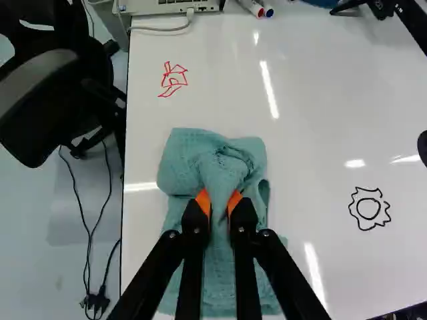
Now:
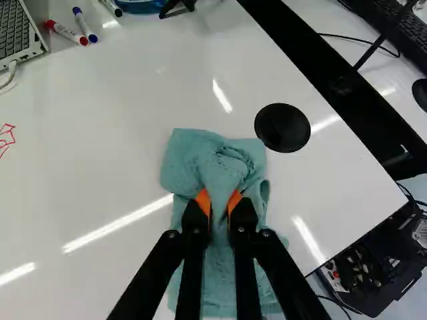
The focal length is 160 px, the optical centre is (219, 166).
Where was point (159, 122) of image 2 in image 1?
[327, 109]
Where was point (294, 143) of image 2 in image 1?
out of view
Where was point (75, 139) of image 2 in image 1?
[248, 100]
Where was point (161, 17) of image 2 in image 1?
[332, 13]
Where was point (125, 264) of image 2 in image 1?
[290, 227]
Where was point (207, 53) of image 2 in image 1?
[375, 60]
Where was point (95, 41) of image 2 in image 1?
[270, 16]
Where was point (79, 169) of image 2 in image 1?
[252, 128]
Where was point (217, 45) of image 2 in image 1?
[384, 55]
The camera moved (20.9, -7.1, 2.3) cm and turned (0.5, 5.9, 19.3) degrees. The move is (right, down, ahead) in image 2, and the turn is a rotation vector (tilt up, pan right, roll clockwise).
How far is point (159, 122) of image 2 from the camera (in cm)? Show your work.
In image 1: (327, 109)
Lens distortion: small
Without the rotation = (327, 109) rotated by (-0.5, -5.9, -19.3) degrees = (282, 86)
Shift in x = 282 - 159 = 123 px
Pixels from centre = 282 - 219 = 63 px
Depth = (focal length * move right - pixels from centre * move ahead) / shift = (160 * 20.9 - 63 * 2.3) / 123 = (3344 - 144.9) / 123 = 3199.1 / 123 = 26.0 cm
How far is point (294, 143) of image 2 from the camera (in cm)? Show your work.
In image 1: out of view, so can't triangulate
Depth ~ 24.8 cm
